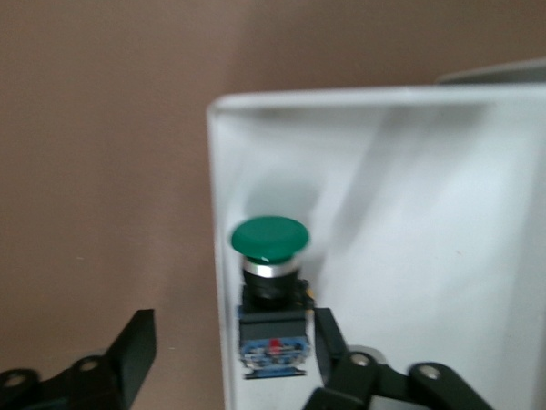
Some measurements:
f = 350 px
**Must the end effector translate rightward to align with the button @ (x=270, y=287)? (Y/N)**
Y

